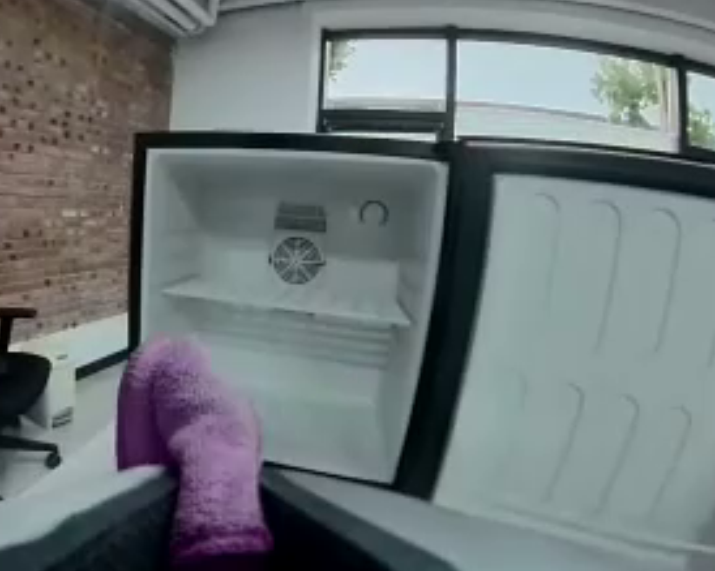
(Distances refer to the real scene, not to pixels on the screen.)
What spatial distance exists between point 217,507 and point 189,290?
48.6 cm

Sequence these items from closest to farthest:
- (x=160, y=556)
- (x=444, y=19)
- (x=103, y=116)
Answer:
1. (x=160, y=556)
2. (x=103, y=116)
3. (x=444, y=19)

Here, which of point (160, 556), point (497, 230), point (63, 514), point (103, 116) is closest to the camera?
point (63, 514)

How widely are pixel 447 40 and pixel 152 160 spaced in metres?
2.647

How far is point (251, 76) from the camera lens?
245.1 cm

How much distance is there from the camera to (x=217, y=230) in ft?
2.129

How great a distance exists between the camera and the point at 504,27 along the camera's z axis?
2408mm

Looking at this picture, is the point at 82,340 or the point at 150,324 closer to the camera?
the point at 150,324

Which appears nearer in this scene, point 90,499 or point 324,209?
point 90,499

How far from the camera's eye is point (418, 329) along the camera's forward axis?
0.423 m

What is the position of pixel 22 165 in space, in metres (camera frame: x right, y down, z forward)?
(-1.528, -0.592, 1.357)

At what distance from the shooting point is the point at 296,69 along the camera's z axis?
2.431 meters

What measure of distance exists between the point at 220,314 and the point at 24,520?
25.65 inches

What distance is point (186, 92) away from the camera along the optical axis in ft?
8.141

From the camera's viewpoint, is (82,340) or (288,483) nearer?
(288,483)

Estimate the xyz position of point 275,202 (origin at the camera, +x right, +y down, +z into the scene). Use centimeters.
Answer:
(-13.2, -14.0, 64.2)

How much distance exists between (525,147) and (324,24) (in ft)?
8.834

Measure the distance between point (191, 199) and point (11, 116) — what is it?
62.33 inches

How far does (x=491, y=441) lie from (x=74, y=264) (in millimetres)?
2190

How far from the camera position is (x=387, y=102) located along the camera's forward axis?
2.600 meters

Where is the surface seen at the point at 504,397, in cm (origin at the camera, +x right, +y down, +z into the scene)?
(15.1, 11.0, 40.6)

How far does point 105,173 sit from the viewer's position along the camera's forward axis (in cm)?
194.3

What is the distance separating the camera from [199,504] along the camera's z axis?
8.6 centimetres
